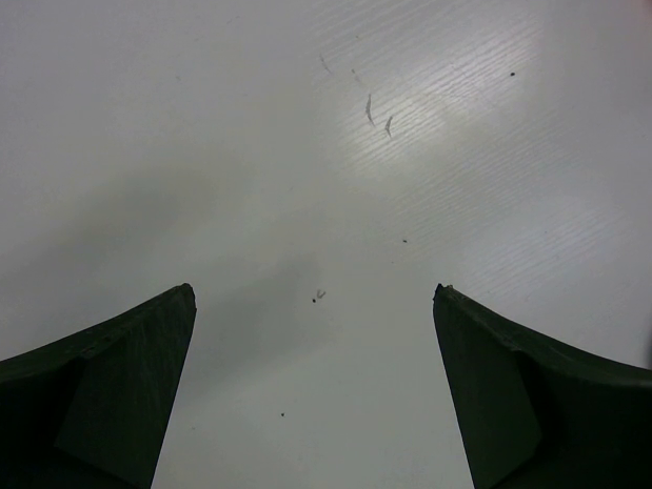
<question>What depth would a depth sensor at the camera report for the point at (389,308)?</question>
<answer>0.297 meters</answer>
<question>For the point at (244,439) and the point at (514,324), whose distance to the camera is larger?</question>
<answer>the point at (244,439)</answer>
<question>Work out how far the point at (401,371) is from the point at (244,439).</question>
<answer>0.127 meters</answer>
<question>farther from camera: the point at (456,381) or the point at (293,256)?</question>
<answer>the point at (293,256)</answer>
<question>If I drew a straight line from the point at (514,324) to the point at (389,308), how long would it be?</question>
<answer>0.194 meters</answer>
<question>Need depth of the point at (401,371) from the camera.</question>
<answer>0.307 meters</answer>
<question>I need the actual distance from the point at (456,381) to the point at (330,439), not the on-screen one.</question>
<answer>0.219 meters</answer>
